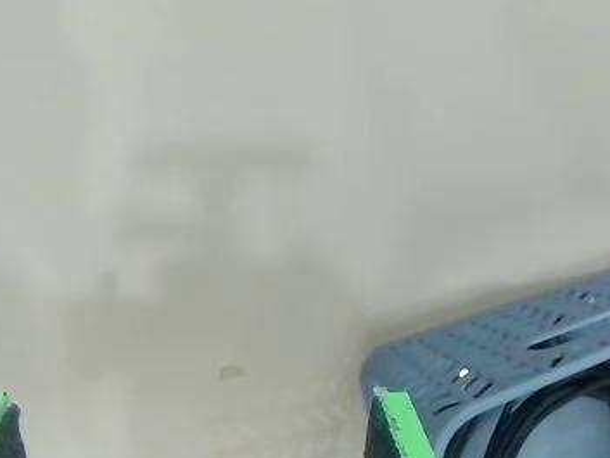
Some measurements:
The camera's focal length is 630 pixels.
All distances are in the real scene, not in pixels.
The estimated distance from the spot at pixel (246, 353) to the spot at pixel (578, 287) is 0.187 m.
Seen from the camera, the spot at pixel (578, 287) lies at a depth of 0.331 m.
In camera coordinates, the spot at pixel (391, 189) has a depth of 0.325 m.
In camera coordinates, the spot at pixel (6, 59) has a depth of 0.291 m.
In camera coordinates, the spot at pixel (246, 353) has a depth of 0.319 m.
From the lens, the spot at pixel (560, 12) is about 0.333 m away.
